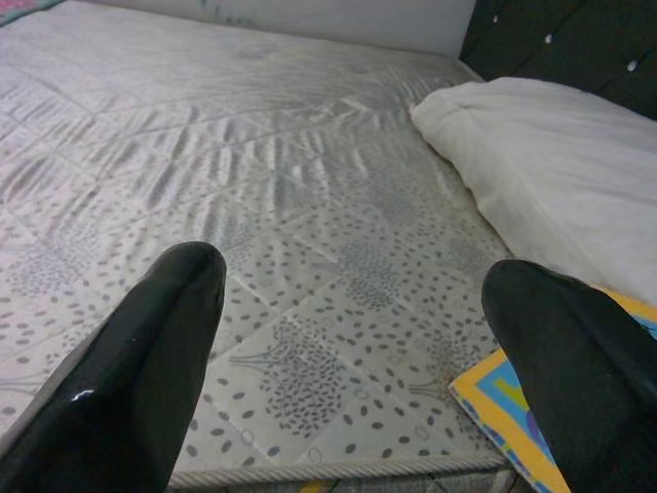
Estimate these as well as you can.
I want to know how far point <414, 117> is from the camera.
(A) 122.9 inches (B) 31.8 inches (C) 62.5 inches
B

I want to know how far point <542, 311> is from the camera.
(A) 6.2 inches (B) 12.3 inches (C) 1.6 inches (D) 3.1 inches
D

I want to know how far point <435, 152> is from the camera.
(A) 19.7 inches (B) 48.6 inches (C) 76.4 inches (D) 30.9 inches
D

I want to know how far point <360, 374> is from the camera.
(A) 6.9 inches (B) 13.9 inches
B

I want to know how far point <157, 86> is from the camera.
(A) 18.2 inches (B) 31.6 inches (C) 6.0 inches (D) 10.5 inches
B

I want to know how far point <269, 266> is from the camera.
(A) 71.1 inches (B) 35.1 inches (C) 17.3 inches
C

